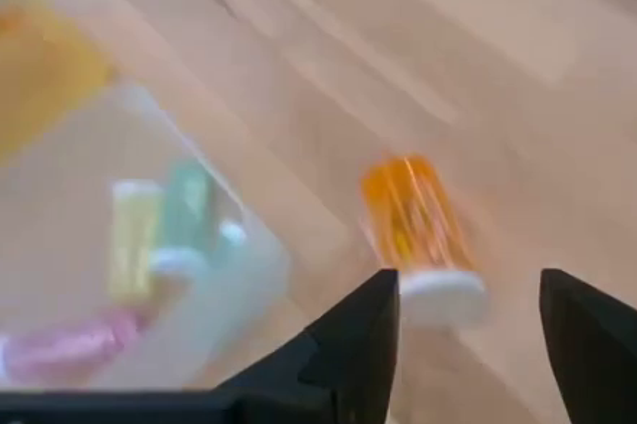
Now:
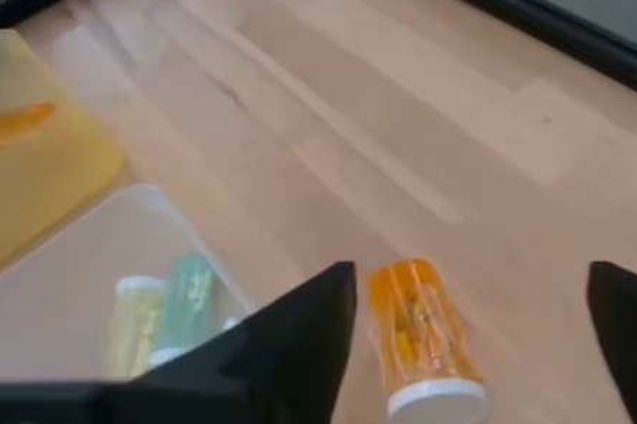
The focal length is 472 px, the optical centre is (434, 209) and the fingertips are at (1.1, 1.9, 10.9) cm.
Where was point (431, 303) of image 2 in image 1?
[427, 200]
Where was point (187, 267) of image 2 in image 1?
[182, 175]
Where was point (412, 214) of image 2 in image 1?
[408, 114]
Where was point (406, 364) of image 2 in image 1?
[403, 256]
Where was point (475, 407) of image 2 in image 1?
[473, 297]
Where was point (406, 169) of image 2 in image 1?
[402, 68]
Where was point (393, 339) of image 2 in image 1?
[389, 233]
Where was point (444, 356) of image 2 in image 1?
[441, 250]
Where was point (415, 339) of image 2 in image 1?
[411, 233]
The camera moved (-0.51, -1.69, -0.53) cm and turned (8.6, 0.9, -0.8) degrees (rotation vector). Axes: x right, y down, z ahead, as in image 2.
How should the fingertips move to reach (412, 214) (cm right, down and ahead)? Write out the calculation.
Same point in image 1: (408, 114)
Lens distortion: small
With the camera's turn undone = (408, 114) rotated by (-8.6, -0.9, 0.8) degrees = (402, 186)
Parallax in y = 186 - 214 = -28 px
Pixels from centre = 186 - 209 = -23 px
Depth = (focal length · move down - pixels from centre · move ahead) / parallax = (472 · (-1.69) - (-23) · (-0.53)) / (-28) = (-797.68 - 12.19) / (-28) = -809.87 / (-28) = 28.9 cm
Right of the camera = (x - centre x) · depth / focal length = (412 - 434) · 28.9 / 472 = -1.3 cm
Down from the camera = (y - centre y) · depth / focal length = (214 - 209) · 28.9 / 472 = 0.3 cm
From the fingertips = (right, down, depth) - fingertips = (-1.3, 0.3, 28.9) - (1.1, 1.9, 10.9) = (-2.4, -1.6, 18.0) cm
Between the fingers? no
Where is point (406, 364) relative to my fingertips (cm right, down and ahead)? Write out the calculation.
Same point in image 1: (403, 256)
Lens distortion: small
With the camera's turn undone = (403, 256) rotated by (-8.6, -0.9, 0.8) degrees = (393, 329)
Parallax in y = 329 - 364 = -35 px
Pixels from centre = 329 - 209 = 120 px
Depth = (focal length · move down - pixels from centre · move ahead) / parallax = (472 · (-1.69) - 120 · (-0.53)) / (-35) = (-797.68 - (-63.6)) / (-35) = -734.08 / (-35) = 21.0 cm
Right of the camera = (x - centre x) · depth / focal length = (406 - 434) · 21.0 / 472 = -1.2 cm
Down from the camera = (y - centre y) · depth / focal length = (364 - 209) · 21.0 / 472 = 6.9 cm
From the fingertips = (right, down, depth) - fingertips = (-1.2, 6.9, 21.0) - (1.1, 1.9, 10.9) = (-2.3, 5.0, 10.1) cm
Between the fingers? no
